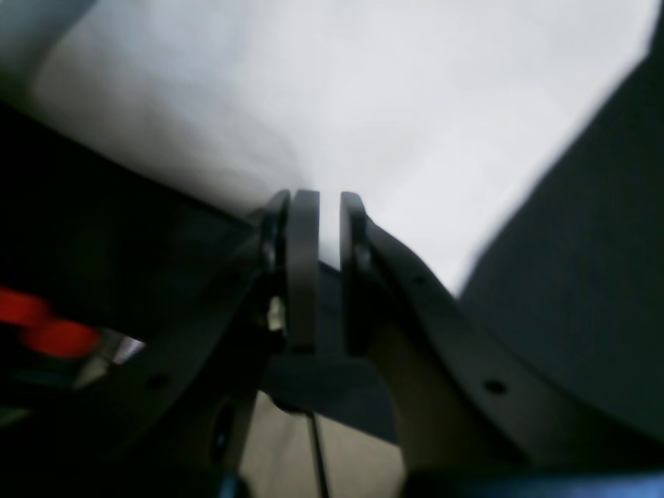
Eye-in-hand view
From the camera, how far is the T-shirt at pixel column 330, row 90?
Approx. 17.0 cm
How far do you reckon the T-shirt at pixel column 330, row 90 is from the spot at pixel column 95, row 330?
Approx. 15.4 cm
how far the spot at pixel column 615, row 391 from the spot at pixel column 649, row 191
Approx. 12.4 cm
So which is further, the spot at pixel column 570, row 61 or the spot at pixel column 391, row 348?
The spot at pixel column 570, row 61
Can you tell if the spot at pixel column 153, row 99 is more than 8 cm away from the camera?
Yes
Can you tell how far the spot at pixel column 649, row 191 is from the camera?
Approx. 21.1 cm
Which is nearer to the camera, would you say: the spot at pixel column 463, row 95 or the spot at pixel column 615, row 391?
The spot at pixel column 463, row 95
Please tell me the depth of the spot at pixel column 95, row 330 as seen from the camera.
Approx. 17.3 cm
